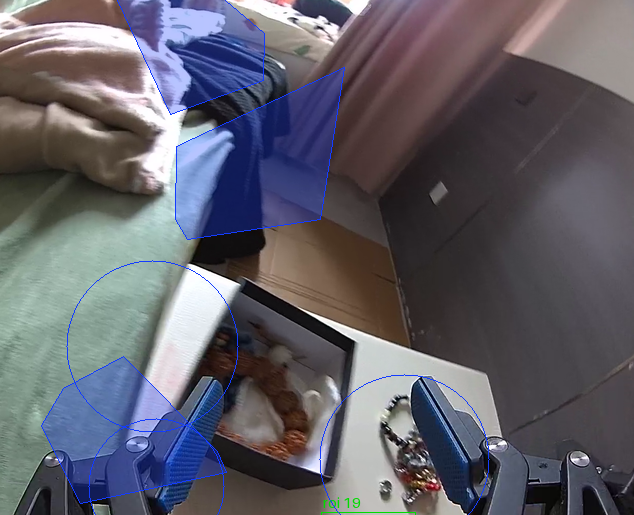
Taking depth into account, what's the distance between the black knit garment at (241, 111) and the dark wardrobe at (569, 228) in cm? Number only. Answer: 86.3
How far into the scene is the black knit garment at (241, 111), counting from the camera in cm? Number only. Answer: 55.2
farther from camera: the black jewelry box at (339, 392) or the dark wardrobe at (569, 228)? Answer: dark wardrobe
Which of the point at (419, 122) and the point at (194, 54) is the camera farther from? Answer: point at (419, 122)
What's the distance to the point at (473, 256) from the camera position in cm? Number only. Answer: 98.2
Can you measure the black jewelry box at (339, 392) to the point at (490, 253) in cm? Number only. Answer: 89.9
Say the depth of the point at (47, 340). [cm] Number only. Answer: 15.8
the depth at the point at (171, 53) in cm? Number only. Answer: 42.1
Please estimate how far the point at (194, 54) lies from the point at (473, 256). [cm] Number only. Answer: 108.7
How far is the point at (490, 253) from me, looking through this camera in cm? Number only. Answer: 91.6
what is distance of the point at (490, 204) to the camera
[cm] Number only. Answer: 98.8
